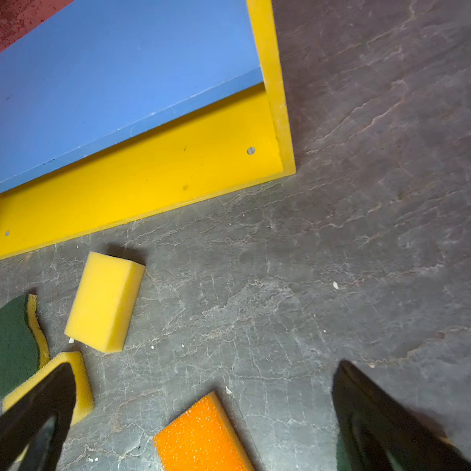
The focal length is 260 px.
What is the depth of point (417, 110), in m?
0.26
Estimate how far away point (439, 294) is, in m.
0.21
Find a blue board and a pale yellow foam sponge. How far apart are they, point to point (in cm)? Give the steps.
Blue board: pixel (119, 66), depth ≈ 23.0 cm
Pale yellow foam sponge: pixel (111, 277), depth ≈ 31.5 cm
Offset in the image plane ≈ 18.8 cm
Depth offset = 31.5 - 23.0 = 8.5 cm
Total distance = √(offset in the image plane² + depth offset²) = √(18.8² + 8.5²) = 20.6 cm
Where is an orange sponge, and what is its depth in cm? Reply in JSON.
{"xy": [198, 444], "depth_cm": 23.7}
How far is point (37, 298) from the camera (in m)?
0.40
